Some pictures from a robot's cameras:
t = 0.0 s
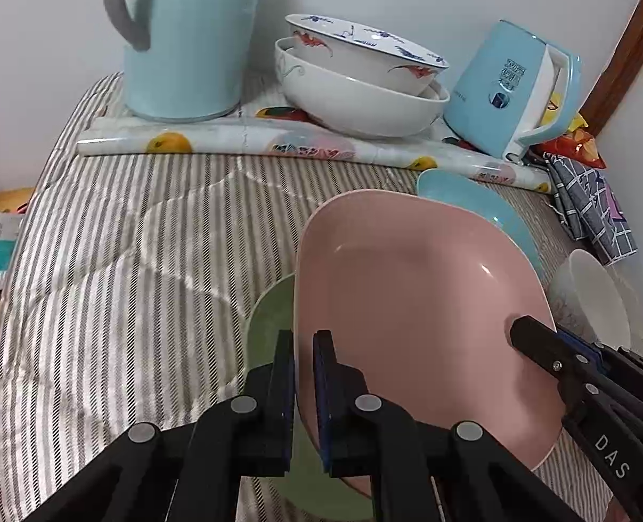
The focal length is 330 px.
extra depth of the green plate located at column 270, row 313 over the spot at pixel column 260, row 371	3.0 inches
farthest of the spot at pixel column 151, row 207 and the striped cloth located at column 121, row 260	the spot at pixel column 151, row 207
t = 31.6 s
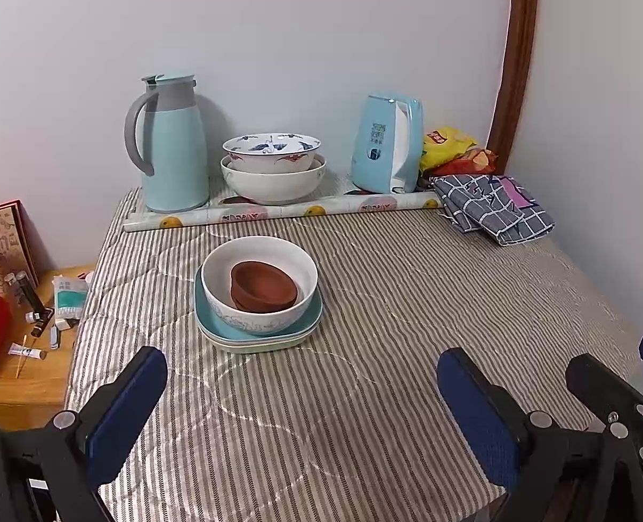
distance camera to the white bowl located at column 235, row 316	11.7 inches
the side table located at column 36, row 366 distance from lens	16.2 inches
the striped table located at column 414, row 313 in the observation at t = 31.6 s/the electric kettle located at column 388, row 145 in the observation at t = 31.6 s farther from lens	the electric kettle
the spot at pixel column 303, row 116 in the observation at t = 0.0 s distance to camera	12.8 inches
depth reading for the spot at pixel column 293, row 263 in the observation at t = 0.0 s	8.8 inches
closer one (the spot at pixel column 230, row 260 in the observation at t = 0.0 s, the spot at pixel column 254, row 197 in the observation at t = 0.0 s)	the spot at pixel column 230, row 260 in the observation at t = 0.0 s
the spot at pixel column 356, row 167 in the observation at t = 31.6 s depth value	26.1 inches
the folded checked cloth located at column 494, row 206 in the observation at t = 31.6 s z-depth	24.5 inches
